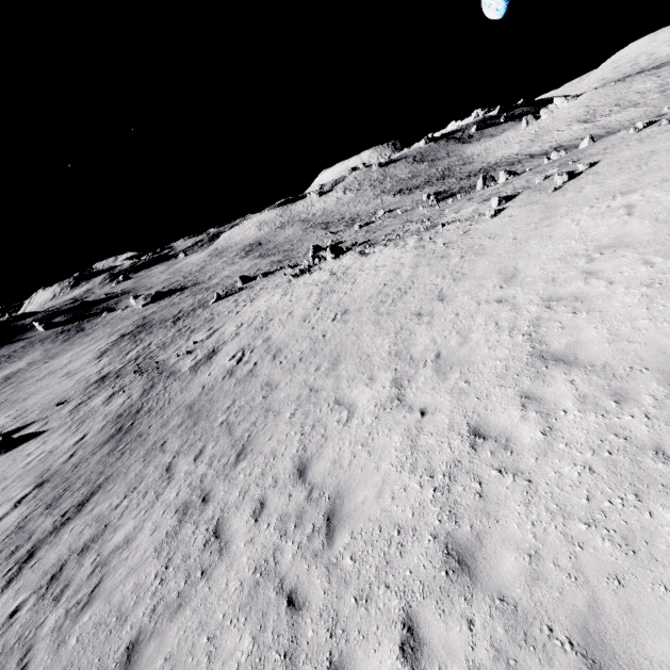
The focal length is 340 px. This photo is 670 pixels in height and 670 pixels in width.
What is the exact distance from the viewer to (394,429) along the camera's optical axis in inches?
291

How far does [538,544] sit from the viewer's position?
4335mm

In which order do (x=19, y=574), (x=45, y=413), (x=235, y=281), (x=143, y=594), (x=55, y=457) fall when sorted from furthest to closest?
(x=235, y=281)
(x=45, y=413)
(x=55, y=457)
(x=19, y=574)
(x=143, y=594)

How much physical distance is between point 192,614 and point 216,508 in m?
2.26

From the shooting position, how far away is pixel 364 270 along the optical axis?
20.2m

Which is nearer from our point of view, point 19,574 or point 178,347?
point 19,574

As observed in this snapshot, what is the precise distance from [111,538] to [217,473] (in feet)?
10.1

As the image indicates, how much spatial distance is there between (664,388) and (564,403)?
1.29 m

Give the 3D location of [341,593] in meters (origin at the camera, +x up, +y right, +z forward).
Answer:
(-3.89, 0.09, 5.09)

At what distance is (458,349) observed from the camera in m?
8.57

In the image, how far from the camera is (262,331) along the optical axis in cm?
1919

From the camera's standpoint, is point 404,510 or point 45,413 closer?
point 404,510

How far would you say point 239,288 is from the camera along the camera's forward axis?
43060mm

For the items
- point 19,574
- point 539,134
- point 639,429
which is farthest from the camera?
point 539,134

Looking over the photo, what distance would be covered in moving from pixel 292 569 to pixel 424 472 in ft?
9.23

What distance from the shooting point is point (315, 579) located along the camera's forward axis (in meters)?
5.45

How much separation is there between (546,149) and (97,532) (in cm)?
7137

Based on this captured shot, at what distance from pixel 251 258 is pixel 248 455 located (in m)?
66.9

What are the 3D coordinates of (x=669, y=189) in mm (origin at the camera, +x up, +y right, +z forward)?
(3810, 8733, 8930)

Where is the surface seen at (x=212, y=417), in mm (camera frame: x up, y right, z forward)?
(-3003, -4487, 12441)

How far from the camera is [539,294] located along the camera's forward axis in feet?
28.3

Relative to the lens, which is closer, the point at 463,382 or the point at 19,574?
the point at 463,382

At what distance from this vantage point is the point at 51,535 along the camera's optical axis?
10076 millimetres
